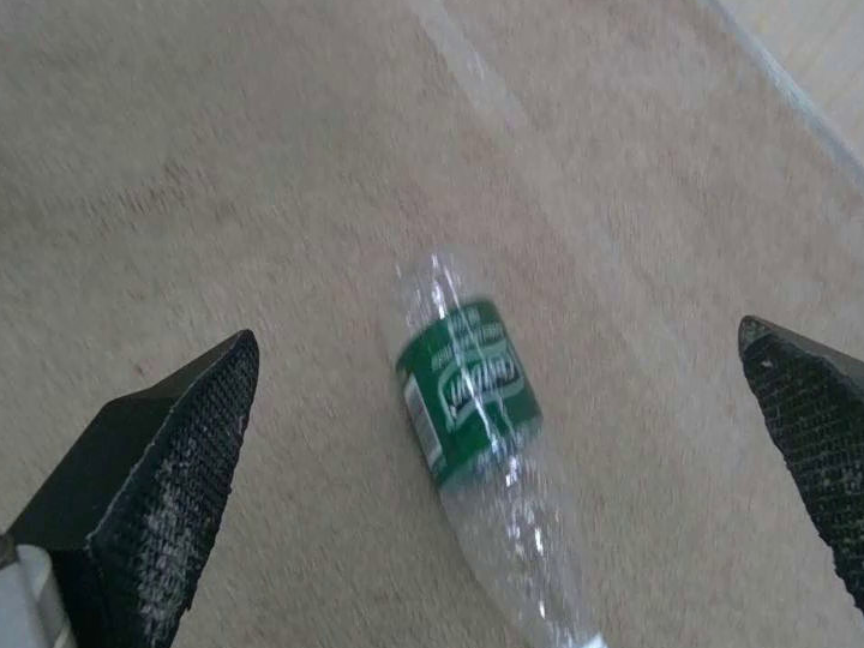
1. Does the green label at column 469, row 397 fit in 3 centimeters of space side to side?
No
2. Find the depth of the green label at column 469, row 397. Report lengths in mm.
Roughly 263 millimeters from the viewpoint.
